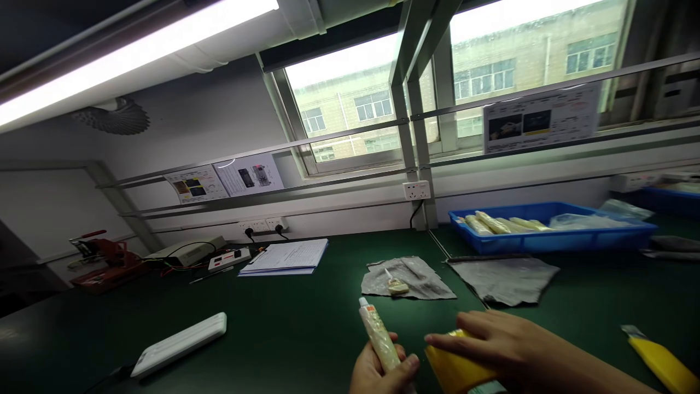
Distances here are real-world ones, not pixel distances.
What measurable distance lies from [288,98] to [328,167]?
1.366 feet

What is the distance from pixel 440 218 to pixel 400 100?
2.237ft

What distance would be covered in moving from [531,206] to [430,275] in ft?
1.792

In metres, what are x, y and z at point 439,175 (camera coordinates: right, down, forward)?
(0.343, -0.115, 0.641)

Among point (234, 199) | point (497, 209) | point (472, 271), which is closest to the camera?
point (472, 271)

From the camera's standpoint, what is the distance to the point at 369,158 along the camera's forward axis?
0.785m

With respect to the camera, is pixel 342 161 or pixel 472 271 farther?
pixel 342 161

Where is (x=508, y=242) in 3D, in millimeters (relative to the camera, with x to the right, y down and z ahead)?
(446, 162, 471)

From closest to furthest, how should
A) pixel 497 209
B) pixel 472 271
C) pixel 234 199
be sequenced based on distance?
pixel 472 271, pixel 497 209, pixel 234 199

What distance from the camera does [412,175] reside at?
2.128ft

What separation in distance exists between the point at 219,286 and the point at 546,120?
212.8 centimetres

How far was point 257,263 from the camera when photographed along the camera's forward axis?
2.236ft

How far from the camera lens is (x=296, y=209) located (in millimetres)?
854

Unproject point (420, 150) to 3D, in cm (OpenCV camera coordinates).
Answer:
(26.7, -23.0, 62.2)

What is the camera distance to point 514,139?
547 mm

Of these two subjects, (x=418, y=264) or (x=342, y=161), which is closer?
(x=418, y=264)

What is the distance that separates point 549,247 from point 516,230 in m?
0.085

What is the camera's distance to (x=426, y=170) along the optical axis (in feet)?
2.113

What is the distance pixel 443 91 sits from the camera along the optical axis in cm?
64.5

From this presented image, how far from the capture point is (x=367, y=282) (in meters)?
0.477

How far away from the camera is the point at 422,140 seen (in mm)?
603

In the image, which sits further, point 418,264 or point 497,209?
point 497,209

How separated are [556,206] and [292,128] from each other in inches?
43.48
